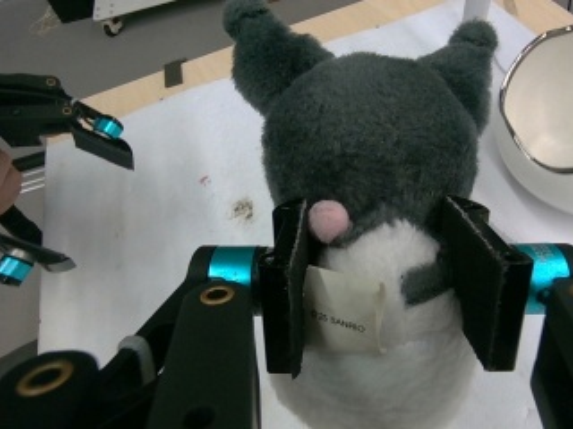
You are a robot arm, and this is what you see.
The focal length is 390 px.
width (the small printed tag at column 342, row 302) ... 1.7 centimetres
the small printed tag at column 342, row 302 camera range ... 8.3 centimetres
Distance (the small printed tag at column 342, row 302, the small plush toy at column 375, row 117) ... 4.6 centimetres
